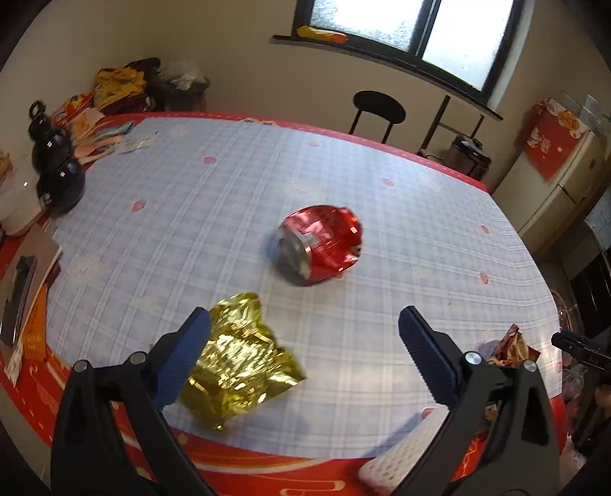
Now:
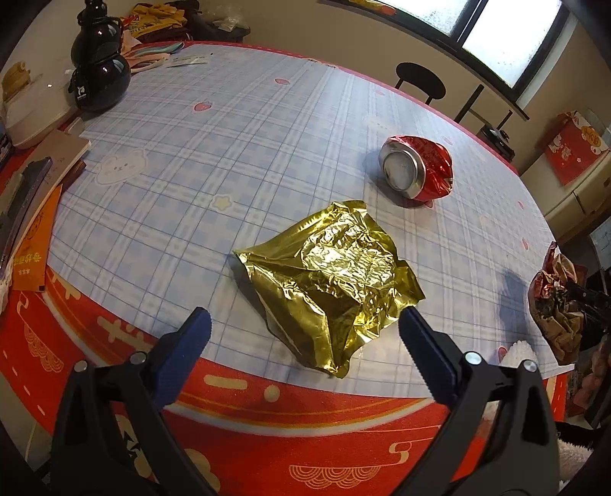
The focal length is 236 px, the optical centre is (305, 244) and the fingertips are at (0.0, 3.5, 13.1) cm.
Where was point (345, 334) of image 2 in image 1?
[220, 408]
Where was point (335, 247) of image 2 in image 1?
[215, 342]
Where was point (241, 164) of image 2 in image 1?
[161, 267]
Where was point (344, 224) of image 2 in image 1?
[225, 321]
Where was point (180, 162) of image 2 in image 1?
[120, 268]
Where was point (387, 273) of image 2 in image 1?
[263, 361]
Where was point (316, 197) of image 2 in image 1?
[215, 292]
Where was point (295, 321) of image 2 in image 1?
[190, 396]
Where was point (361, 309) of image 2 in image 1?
[228, 393]
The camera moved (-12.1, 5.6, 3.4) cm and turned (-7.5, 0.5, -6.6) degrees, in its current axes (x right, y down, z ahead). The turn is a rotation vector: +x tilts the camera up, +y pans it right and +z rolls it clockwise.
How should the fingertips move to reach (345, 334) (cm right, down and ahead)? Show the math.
Same point in image 1: (220, 408)
Lens distortion: too large to triangulate
Depth ≈ 14.7 cm
Right of the camera ≈ 2.7 cm
Down from the camera ≈ 6.0 cm
Offset = (right, down, depth) - fingertips = (2.7, 6.0, 14.7) - (0.0, 3.5, 13.1) = (2.7, 2.5, 1.6) cm
If I closed now, would that point be between the fingertips? no
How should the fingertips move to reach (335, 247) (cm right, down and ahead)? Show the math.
Same point in image 1: (215, 342)
Lens distortion: too large to triangulate
Depth ≈ 17.7 cm
Right of the camera = (x - centre x) × depth / focal length = (335 - 305) × 17.7 / 236 = 2.2 cm
Down from the camera = (y - centre y) × depth / focal length = (247 - 244) × 17.7 / 236 = 0.2 cm
Offset = (right, down, depth) - fingertips = (2.2, 0.2, 17.7) - (0.0, 3.5, 13.1) = (2.2, -3.3, 4.6) cm
If I closed now, would that point be between the fingertips? no
